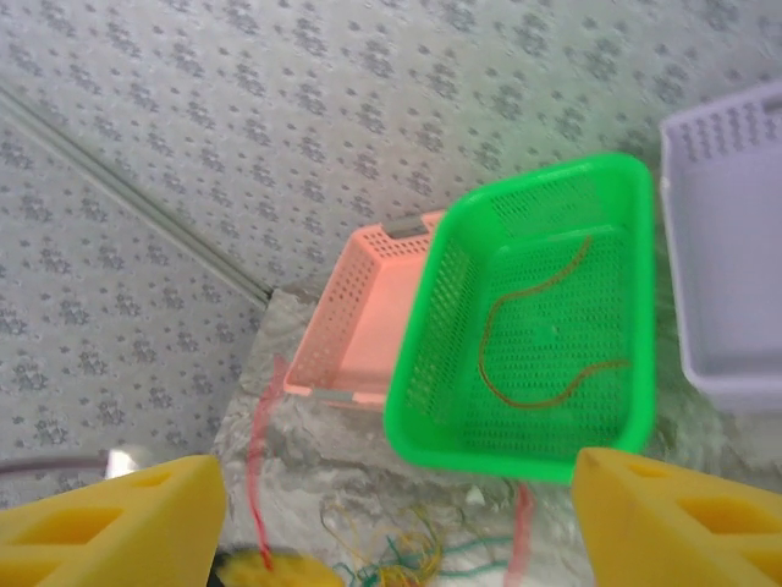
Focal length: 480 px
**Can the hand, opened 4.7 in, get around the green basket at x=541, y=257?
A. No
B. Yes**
A.

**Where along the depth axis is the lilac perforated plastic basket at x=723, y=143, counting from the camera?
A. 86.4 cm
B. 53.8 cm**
B.

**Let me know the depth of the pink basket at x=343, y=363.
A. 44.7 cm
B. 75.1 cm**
B.

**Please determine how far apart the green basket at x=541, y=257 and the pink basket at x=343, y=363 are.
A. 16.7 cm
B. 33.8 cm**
B.

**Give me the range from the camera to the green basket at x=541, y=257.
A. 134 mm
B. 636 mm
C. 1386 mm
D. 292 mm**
B.

